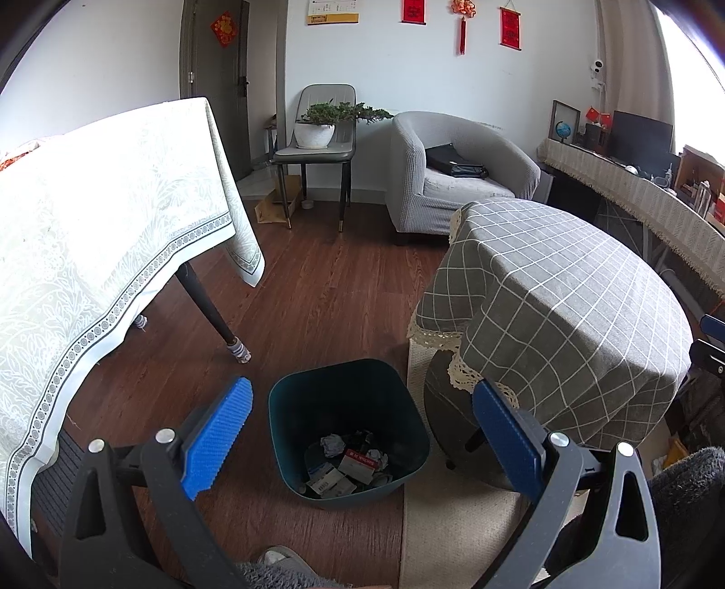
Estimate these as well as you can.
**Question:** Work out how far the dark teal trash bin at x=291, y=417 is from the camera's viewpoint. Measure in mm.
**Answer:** Roughly 497 mm

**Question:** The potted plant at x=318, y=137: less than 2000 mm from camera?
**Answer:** Yep

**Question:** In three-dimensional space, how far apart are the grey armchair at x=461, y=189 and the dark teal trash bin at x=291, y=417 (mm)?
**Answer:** Roughly 1116 mm

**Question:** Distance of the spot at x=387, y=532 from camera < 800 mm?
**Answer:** Yep

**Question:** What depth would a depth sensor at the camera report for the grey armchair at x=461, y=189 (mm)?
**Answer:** Roughly 1115 mm

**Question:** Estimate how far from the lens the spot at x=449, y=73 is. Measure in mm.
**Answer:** Roughly 1214 mm

